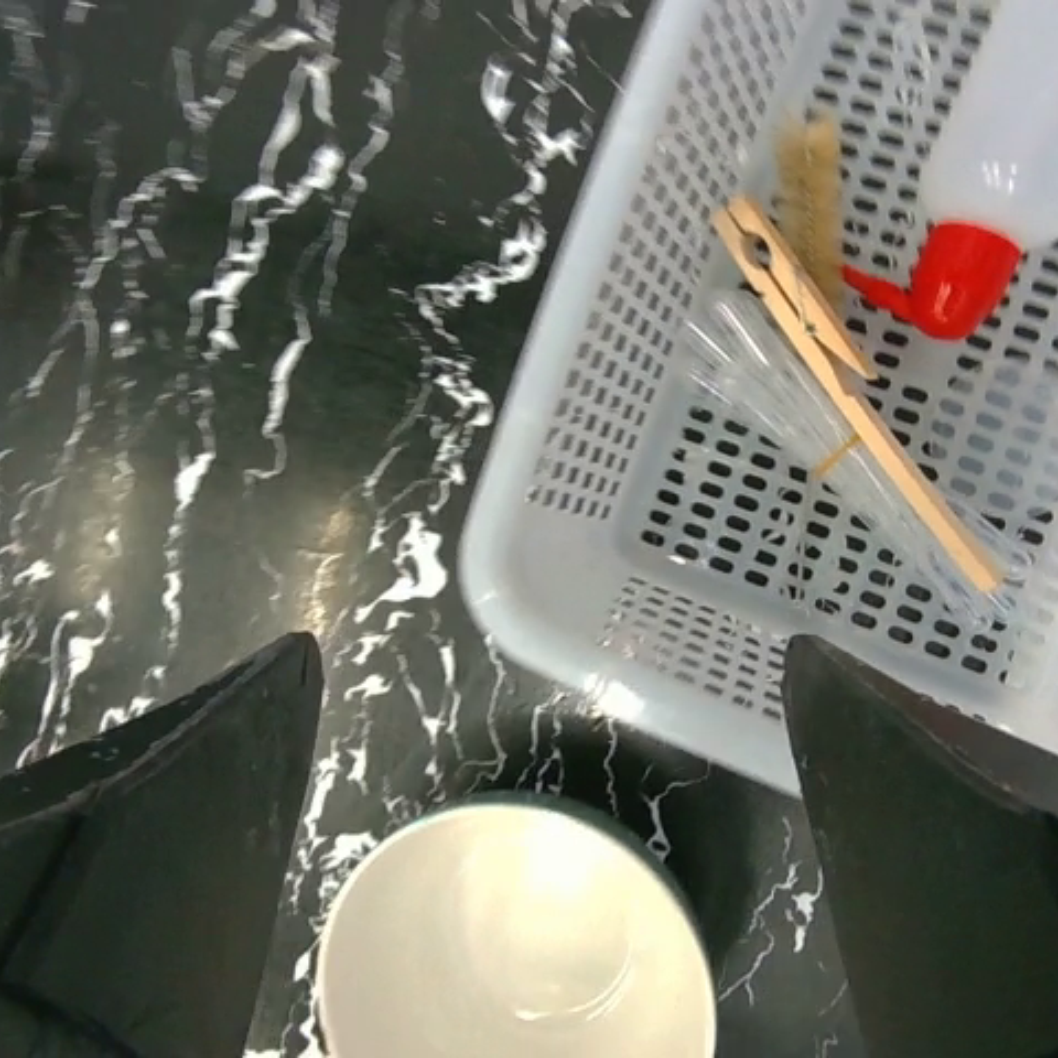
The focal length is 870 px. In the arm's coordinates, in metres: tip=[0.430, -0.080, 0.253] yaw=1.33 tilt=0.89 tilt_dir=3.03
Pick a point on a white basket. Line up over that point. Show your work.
White basket: at (574, 552)
Where the gripper would land: (633, 593)
Gap right in the picture ~ -0.023 m
Gap up in the picture ~ 0.017 m
Picture right, in the arm's axes = (cos(yaw), sin(yaw)) = (cos(1.33), sin(1.33)) = (0.238, 0.971)
Picture up, in the arm's axes = (-sin(yaw), cos(yaw)) = (-0.971, 0.238)
Move = gap right * picture right + gap up * picture up = -0.023 * (0.238, 0.971) + 0.017 * (-0.971, 0.238) = (-0.022, -0.018) m
Target = tip + move = (0.430, -0.080) + (-0.022, -0.018) = (0.408, -0.098) m
Length of the move = sqrt((-0.022)**2 + (-0.018)**2) = 0.028 m
Lined up already (within 0.02 m)? 0.028 >= 0.02, so no
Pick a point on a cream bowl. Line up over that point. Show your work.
Cream bowl: at (510, 937)
Where the gripper would land: (633, 593)
Gap right in the picture ~ -0.060 m
Gap up in the picture ~ -0.158 m
Picture right, in the arm's axes = (cos(yaw), sin(yaw)) = (cos(1.33), sin(1.33)) = (0.238, 0.971)
Picture up, in the arm's axes = (-sin(yaw), cos(yaw)) = (-0.971, 0.238)
Move = gap right * picture right + gap up * picture up = -0.060 * (0.238, 0.971) + (-0.158) * (-0.971, 0.238) = (0.139, -0.096) m
Target = tip + move = (0.430, -0.080) + (0.139, -0.096) = (0.569, -0.176) m
Length of the move = sqrt(0.139**2 + (-0.096)**2) = 0.169 m
Lined up already (within 0.02 m)? 0.169 >= 0.02, so no
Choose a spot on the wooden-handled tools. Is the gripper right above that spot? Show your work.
Wooden-handled tools: at (849, 397)
Where the gripper would land: (633, 593)
Gap right in the picture ~ 0.082 m
Gap up in the picture ~ 0.073 m
Picture right, in the arm's axes = (cos(yaw), sin(yaw)) = (cos(1.33), sin(1.33)) = (0.238, 0.971)
Picture up, in the arm's axes = (-sin(yaw), cos(yaw)) = (-0.971, 0.238)
Move = gap right * picture right + gap up * picture up = 0.082 * (0.238, 0.971) + 0.073 * (-0.971, 0.238) = (-0.051, 0.097) m
Target = tip + move = (0.430, -0.080) + (-0.051, 0.097) = (0.379, 0.017) m
Length of the move = sqrt((-0.051)**2 + 0.097**2) = 0.110 m
Lined up (within 0.02 m)? 0.110 >= 0.02, so no
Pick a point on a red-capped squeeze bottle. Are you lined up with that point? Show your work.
Red-capped squeeze bottle: at (1048, 133)
Where the gripper would land: (633, 593)
Gap right in the picture ~ 0.148 m
Gap up in the picture ~ 0.161 m
Picture right, in the arm's axes = (cos(yaw), sin(yaw)) = (cos(1.33), sin(1.33)) = (0.238, 0.971)
Picture up, in the arm's axes = (-sin(yaw), cos(yaw)) = (-0.971, 0.238)
Move = gap right * picture right + gap up * picture up = 0.148 * (0.238, 0.971) + 0.161 * (-0.971, 0.238) = (-0.121, 0.182) m
Target = tip + move = (0.430, -0.080) + (-0.121, 0.182) = (0.309, 0.102) m
Length of the move = sqrt((-0.121)**2 + 0.182**2) = 0.219 m
Lined up (within 0.02 m)? 0.219 >= 0.02, so no
